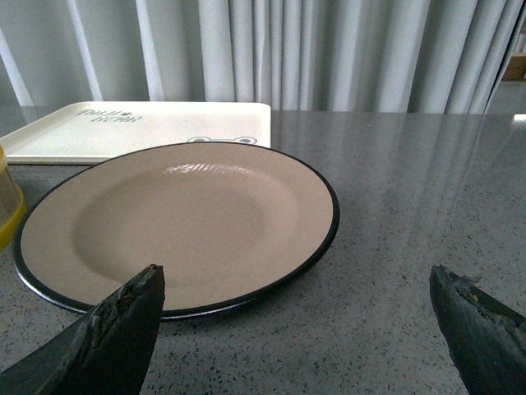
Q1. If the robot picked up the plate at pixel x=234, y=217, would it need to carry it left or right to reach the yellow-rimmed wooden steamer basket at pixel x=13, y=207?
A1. left

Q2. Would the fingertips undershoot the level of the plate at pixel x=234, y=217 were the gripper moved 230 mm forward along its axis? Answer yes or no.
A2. No.

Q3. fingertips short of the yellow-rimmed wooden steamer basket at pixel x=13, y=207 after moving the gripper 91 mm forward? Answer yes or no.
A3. Yes.

